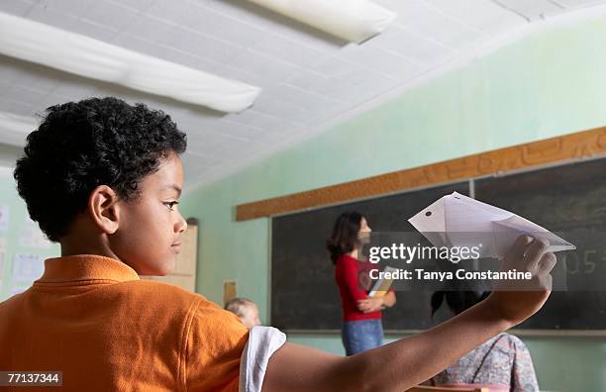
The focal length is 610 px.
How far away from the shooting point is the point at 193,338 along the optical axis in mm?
536

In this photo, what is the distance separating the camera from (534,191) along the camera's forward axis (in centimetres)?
329

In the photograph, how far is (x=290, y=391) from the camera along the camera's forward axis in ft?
1.70

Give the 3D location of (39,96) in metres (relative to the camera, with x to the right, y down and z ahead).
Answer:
(-1.65, -0.62, 3.79)

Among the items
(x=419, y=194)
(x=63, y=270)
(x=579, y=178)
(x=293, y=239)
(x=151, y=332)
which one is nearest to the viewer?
(x=151, y=332)

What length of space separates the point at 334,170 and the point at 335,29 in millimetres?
1478

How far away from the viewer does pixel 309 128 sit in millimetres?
4617

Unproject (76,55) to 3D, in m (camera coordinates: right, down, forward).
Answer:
(-1.20, -0.74, 3.21)

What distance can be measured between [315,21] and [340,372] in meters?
2.79

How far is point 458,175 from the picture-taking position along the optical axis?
363 centimetres

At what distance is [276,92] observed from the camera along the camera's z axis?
13.2 ft

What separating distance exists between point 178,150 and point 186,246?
491cm

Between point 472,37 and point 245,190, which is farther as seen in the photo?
point 245,190

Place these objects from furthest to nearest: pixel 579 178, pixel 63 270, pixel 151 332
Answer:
pixel 579 178, pixel 63 270, pixel 151 332

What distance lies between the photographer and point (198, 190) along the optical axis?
18.5ft

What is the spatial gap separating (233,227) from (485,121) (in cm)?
249

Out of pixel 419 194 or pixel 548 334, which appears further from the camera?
pixel 419 194

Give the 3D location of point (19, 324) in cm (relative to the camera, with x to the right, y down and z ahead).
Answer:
(-30, 14, 64)

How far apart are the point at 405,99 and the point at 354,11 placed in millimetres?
1104

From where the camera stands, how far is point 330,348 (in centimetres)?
430

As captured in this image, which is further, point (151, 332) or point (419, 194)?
point (419, 194)

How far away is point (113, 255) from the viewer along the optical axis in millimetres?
678

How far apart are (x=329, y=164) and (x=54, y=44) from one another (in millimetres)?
2110
